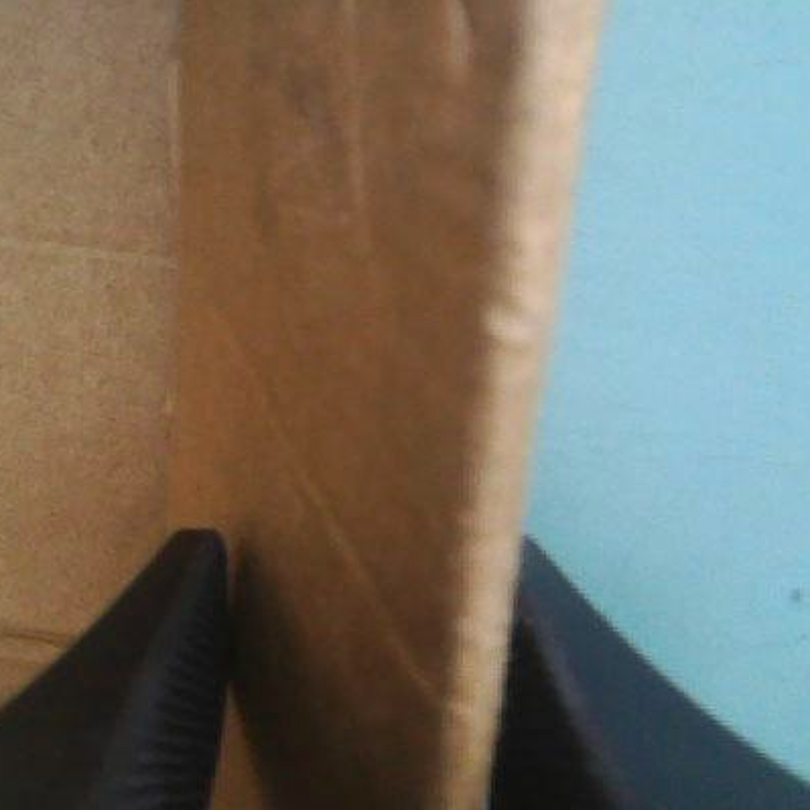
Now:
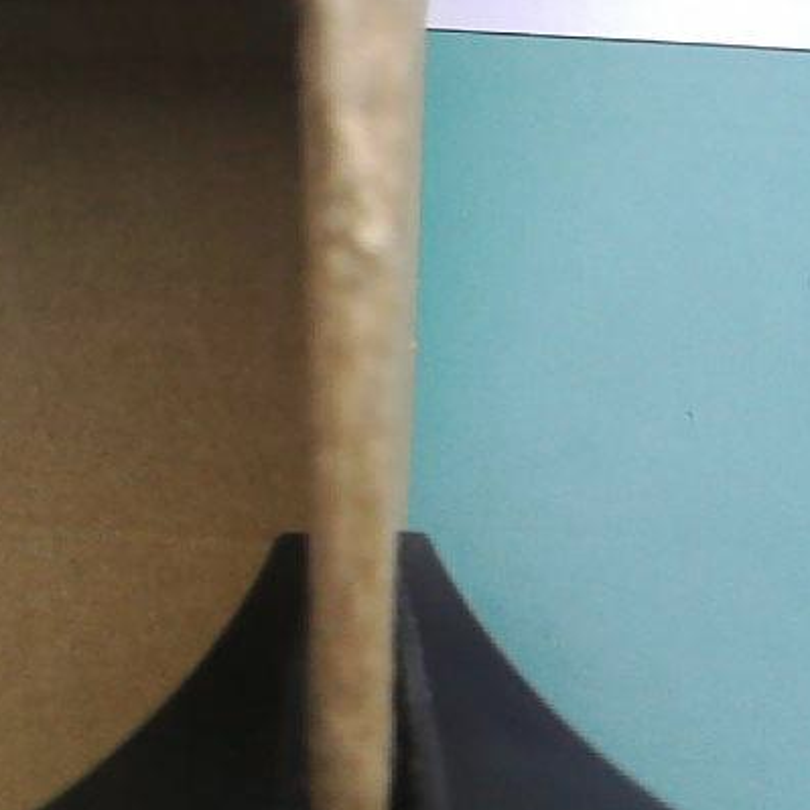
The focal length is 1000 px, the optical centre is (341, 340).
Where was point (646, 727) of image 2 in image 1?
[676, 414]
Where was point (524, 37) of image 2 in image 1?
out of view
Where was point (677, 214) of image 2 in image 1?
out of view
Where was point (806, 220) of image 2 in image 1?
out of view
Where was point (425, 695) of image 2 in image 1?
on the gripper
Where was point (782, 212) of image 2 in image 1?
out of view
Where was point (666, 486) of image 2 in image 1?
out of view
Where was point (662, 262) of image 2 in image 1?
out of view
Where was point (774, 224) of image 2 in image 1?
out of view
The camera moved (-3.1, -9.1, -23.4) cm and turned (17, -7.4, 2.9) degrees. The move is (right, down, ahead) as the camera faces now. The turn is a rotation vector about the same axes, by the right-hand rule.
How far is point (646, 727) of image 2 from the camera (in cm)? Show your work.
Same point in image 1: (676, 414)
Lens distortion: small
Corrected for the turn = (676, 414) rotated by (-17, 7.4, -2.9) degrees = (869, 719)
Parallax in x = 869 - 646 = 223 px
Pixels from centre = 869 - 341 = 528 px
Depth = (focal length * move right - pixels from centre * move ahead) / parallax = (1000 * (-3.1) - 528 * (-23.4)) / 223 = (-3100 - (-12355.2)) / 223 = 9255.2 / 223 = 41.5 cm
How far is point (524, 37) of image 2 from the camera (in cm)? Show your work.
Same point in image 1: out of view, so can't triangulate
Depth by eye: about 55.7 cm
